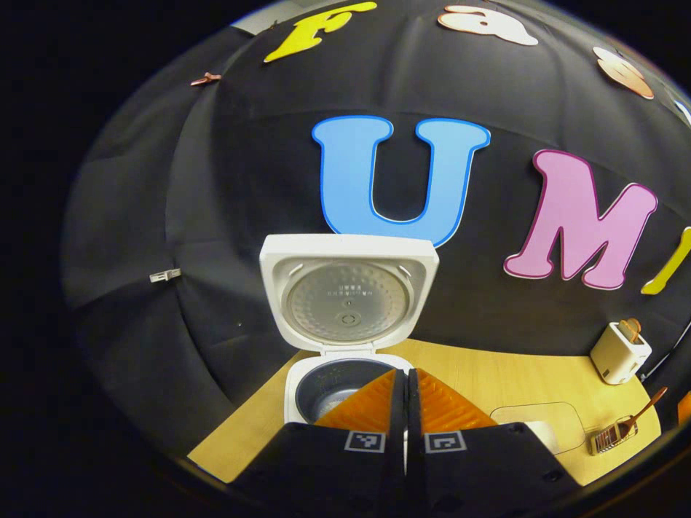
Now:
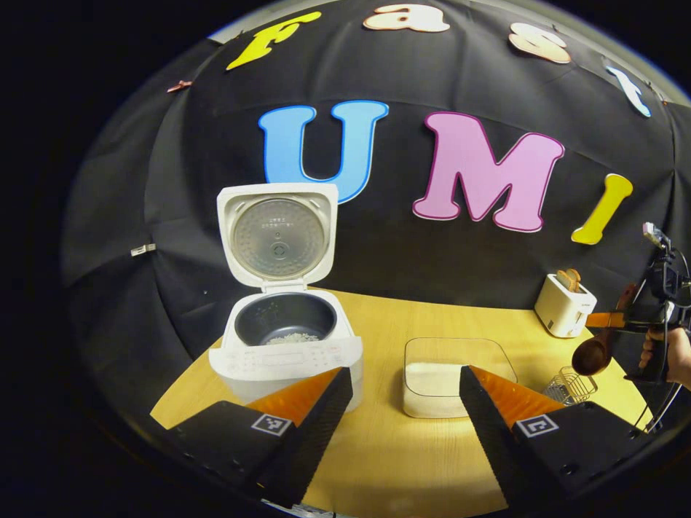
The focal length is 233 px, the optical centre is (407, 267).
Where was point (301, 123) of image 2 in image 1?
[372, 141]
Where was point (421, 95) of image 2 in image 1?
[527, 125]
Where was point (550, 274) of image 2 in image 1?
[612, 322]
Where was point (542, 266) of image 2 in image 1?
[606, 315]
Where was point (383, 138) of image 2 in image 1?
[477, 172]
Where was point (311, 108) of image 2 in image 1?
[386, 122]
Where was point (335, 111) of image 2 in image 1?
[420, 130]
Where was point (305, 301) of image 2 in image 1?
[371, 367]
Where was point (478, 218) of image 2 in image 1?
[568, 277]
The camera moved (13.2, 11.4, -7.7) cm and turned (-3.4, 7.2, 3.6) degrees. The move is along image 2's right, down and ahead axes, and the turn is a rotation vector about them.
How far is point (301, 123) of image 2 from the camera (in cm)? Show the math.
In image 1: (372, 141)
Lens distortion: too large to triangulate
Depth by eye: about 42.1 cm
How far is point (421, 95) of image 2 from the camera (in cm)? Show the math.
In image 1: (527, 125)
Lens distortion: too large to triangulate
Depth by eye: about 39.3 cm
